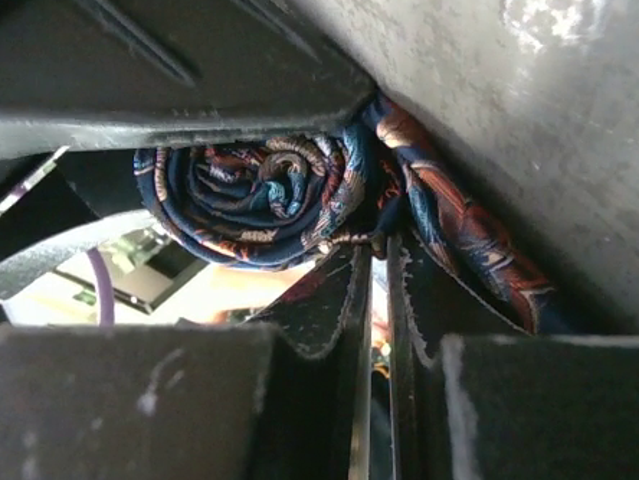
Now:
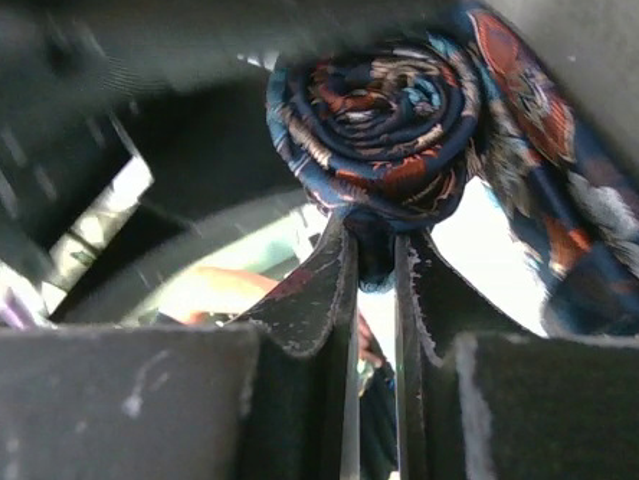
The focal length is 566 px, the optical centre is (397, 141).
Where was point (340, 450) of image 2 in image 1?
on the gripper
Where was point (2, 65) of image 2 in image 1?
out of view
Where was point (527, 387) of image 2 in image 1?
on the gripper
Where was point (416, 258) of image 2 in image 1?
on the gripper
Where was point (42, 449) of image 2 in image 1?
on the gripper
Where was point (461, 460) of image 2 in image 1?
on the gripper
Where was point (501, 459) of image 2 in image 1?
on the gripper
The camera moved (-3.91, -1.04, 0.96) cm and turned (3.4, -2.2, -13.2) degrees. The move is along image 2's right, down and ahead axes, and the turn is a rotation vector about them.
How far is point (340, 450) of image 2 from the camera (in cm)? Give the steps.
Same point in image 1: it moves with the camera, so can't triangulate
Depth ~ 6.2 cm
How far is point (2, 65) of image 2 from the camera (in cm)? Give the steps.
Same point in image 1: out of view, so can't triangulate
Depth ~ 10.4 cm
